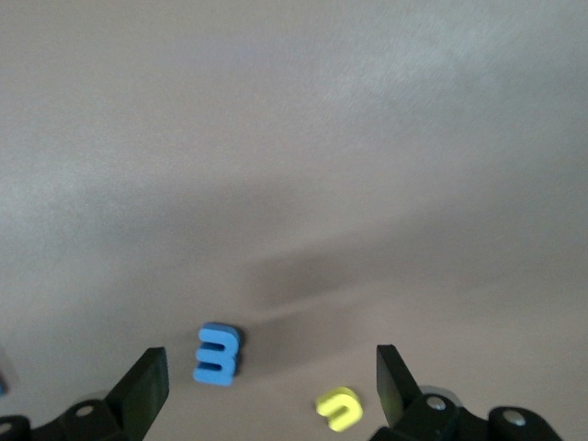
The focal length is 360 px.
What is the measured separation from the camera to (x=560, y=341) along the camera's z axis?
22.7 cm

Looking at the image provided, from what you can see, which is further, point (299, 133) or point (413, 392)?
point (299, 133)

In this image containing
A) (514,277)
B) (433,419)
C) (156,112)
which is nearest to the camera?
(433,419)

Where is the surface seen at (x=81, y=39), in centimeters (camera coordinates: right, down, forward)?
(-11.2, -9.5, 18.3)

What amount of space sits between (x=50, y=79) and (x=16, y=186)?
0.203 ft

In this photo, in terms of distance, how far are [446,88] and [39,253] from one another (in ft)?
0.815

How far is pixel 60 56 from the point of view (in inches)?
7.25

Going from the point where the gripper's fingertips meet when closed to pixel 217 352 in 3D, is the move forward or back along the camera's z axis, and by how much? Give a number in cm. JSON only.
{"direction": "forward", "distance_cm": 5.0}

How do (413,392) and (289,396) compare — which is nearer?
(413,392)

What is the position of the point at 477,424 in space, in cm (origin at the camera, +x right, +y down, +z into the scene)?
(5.2, 5.8, 10.1)

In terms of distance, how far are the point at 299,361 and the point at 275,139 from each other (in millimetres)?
137

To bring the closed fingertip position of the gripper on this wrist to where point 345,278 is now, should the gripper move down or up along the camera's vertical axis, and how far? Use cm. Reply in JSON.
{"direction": "up", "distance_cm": 2.6}

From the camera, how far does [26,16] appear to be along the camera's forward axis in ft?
0.591

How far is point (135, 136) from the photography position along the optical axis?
193 millimetres

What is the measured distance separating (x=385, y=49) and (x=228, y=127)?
94mm

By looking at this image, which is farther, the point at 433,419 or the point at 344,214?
the point at 344,214

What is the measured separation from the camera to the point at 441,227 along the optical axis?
0.686ft

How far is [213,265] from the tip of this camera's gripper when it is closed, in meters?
0.068

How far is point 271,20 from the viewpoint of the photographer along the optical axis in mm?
184

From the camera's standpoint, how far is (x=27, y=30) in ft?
0.595

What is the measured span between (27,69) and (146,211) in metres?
0.094

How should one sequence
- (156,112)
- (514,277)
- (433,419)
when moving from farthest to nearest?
1. (514,277)
2. (156,112)
3. (433,419)

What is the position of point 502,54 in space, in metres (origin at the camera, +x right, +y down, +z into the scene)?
(0.111, -0.091, 0.190)

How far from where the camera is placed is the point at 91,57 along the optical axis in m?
0.185

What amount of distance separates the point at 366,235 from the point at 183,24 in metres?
0.151

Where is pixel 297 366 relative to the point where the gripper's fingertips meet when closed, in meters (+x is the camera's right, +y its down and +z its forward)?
(0.012, 0.032, 0.061)

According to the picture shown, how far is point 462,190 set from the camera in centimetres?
20.5
